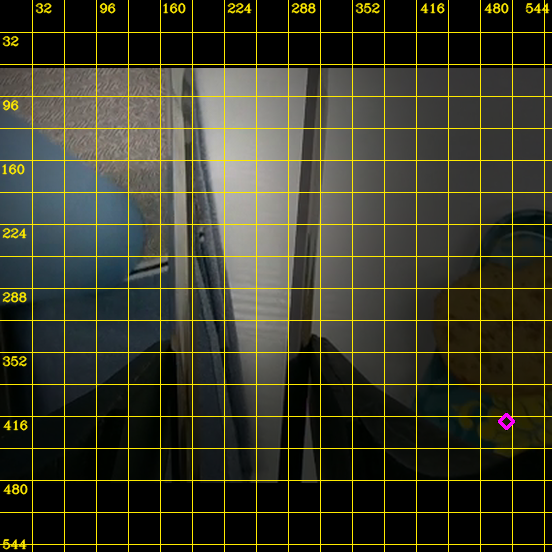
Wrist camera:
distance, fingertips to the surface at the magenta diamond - 163 mm.
